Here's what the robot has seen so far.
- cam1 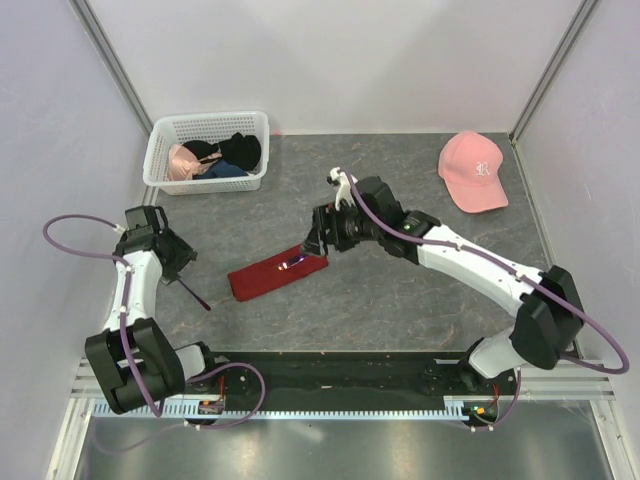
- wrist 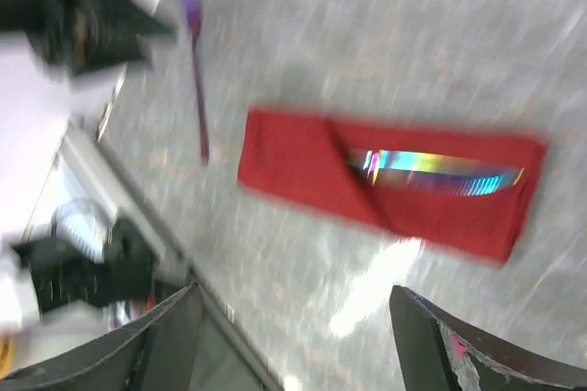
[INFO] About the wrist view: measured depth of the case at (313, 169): 34 centimeters
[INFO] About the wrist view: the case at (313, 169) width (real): 8 centimeters
